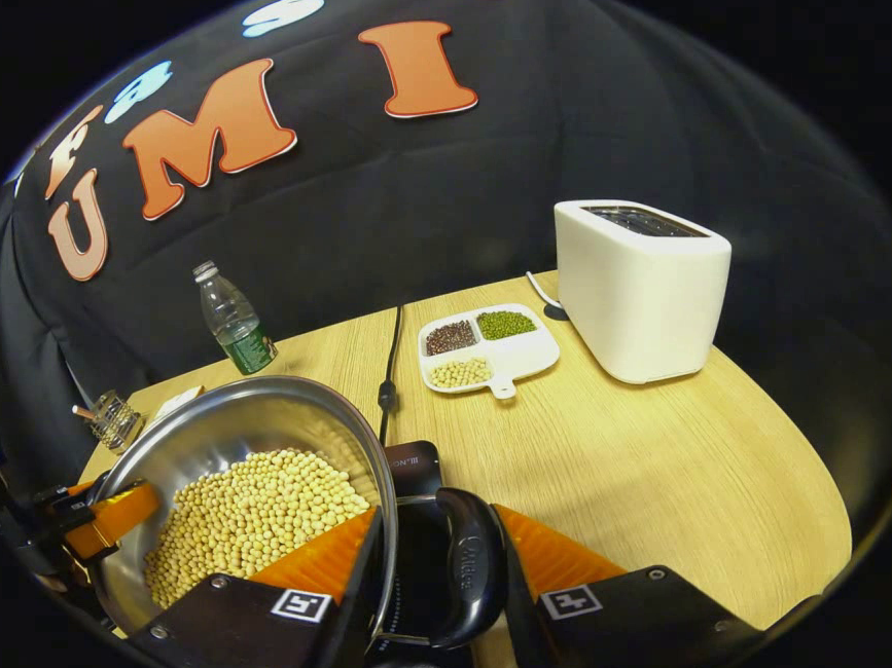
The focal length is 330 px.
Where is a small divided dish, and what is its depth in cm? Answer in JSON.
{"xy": [519, 354], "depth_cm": 33.7}
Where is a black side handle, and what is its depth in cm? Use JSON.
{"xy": [477, 562], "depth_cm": 9.2}
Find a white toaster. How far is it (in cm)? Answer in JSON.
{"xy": [642, 261], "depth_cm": 18.9}
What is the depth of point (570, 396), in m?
0.29
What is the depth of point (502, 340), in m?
0.36
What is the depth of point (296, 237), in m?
0.52
